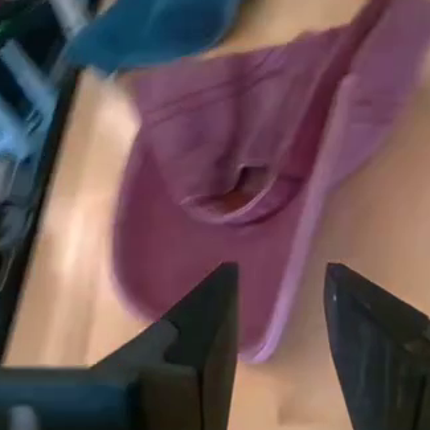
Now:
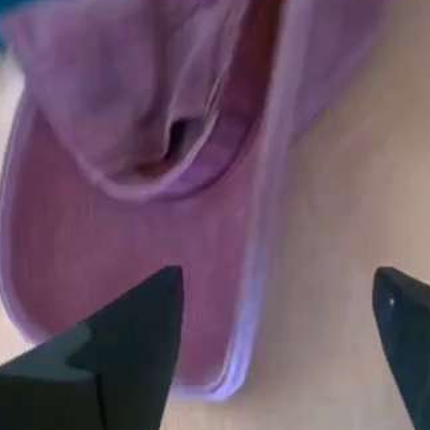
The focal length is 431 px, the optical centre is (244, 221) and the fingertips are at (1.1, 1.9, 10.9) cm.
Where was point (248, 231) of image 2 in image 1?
[288, 257]
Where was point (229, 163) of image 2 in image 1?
[281, 207]
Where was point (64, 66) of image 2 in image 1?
[169, 119]
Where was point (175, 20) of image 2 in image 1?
[248, 82]
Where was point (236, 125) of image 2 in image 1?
[288, 180]
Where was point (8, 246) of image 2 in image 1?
[118, 249]
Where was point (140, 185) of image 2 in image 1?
[214, 214]
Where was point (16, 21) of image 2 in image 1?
[139, 83]
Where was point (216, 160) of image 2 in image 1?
[271, 202]
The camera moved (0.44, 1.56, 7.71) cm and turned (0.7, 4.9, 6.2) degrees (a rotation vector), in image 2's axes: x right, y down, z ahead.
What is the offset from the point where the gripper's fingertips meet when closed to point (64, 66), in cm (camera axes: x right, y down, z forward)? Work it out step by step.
Same point in image 1: (169, 119)
Lens distortion: small
Corrected for the turn = (169, 119) rotated by (-0.7, -4.9, -6.2) degrees = (120, 133)
Disparity in y = 133 - 66 = 67 px
Pixels from centre = 133 - 221 = -88 px
Depth = (focal length × move down - pixels from centre × move ahead) / disparity = (431 × 1.56 - (-88) × 7.71) / 67 = (672.36 - (-678.48)) / 67 = 1350.84 / 67 = 20.2 cm
Right of the camera = (x - centre x) × depth / focal length = (64 - 244) × 20.2 / 431 = -8.4 cm
Down from the camera = (y - centre y) × depth / focal length = (66 - 221) × 20.2 / 431 = -7.3 cm
Offset = (right, down, depth) - fingertips = (-8.4, -7.3, 20.2) - (1.1, 1.9, 10.9) = (-9.5, -9.2, 9.3) cm
Between the fingers? no
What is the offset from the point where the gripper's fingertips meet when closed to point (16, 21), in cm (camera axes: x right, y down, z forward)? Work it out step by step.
Same point in image 1: (139, 83)
Lens distortion: small
Corrected for the turn = (139, 83) rotated by (-0.7, -4.9, -6.2) degrees = (85, 100)
Disparity in y = 100 - 21 = 79 px
Pixels from centre = 100 - 221 = -121 px
Depth = (focal length × move down - pixels from centre × move ahead) / disparity = (431 × 1.56 - (-121) × 7.71) / 79 = (672.36 - (-932.91)) / 79 = 1605.27 / 79 = 20.3 cm
Right of the camera ≈ -10.9 cm
Down from the camera ≈ -9.5 cm
Offset = (right, down, depth) - fingertips = (-10.9, -9.5, 20.3) - (1.1, 1.9, 10.9) = (-12.0, -11.4, 9.4) cm
Between the fingers? no
